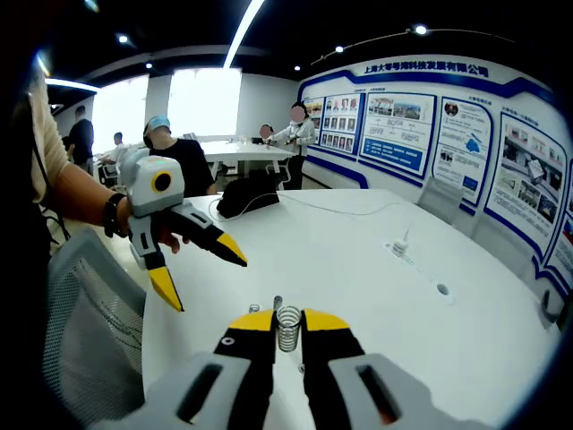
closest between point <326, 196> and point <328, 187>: Point <326, 196>.
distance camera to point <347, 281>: 0.35 m.
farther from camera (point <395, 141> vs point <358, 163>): Point <358, 163>.
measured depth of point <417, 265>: 0.41 m.
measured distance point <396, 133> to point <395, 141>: 0.10 m.
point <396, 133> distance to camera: 1.98 m.
